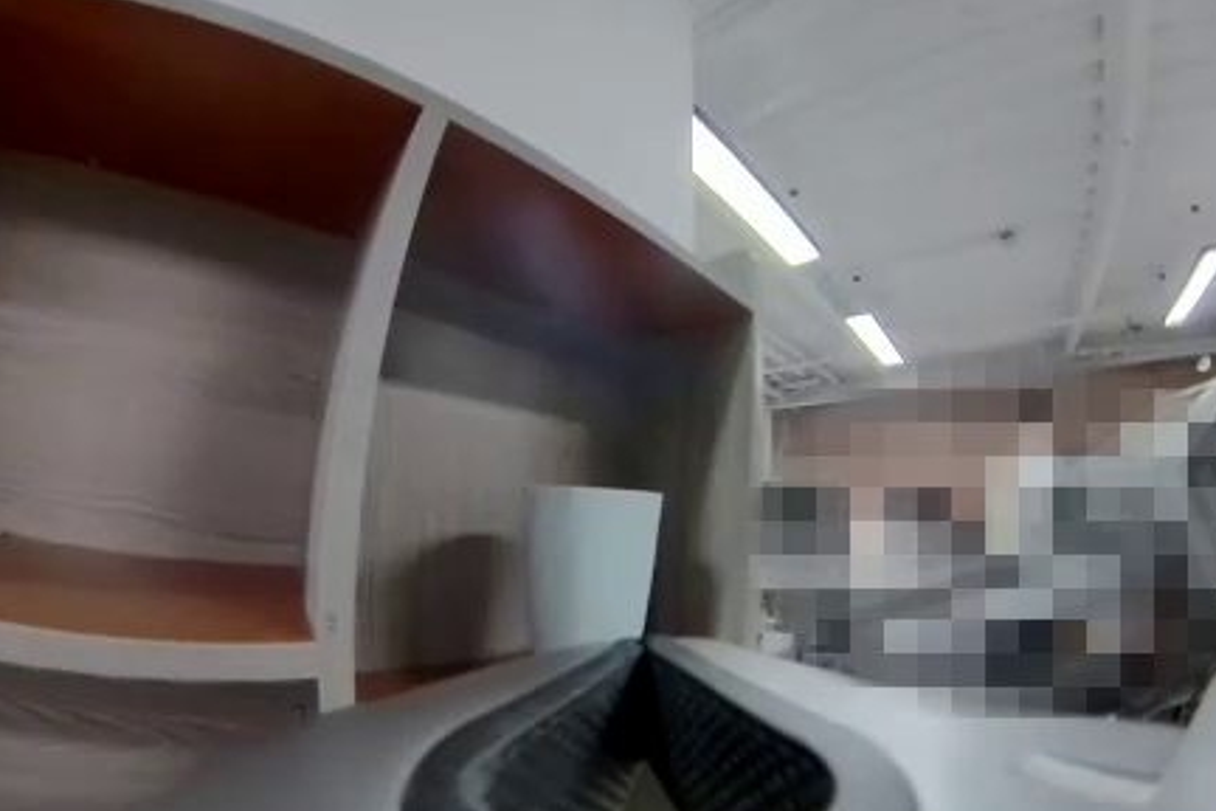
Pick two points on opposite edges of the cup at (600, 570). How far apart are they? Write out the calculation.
Actual size: about 6.6 cm
Opposite edges: (528, 567), (652, 573)
Apparent size = sqrt((652 - 528)^2 + (573 - 567)^2) = 124 px
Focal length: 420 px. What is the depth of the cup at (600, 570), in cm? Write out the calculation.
Depth = focal length * actual size / apparent size = 420 * 6.6 / 124 = 22.4 cm
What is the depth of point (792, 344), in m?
4.246
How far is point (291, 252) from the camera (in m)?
0.205
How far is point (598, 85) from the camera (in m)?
0.407
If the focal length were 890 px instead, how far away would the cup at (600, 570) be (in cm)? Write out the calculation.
Depth = focal length * actual size / apparent size = 890 * 6.6 / 124 = 47.4 cm
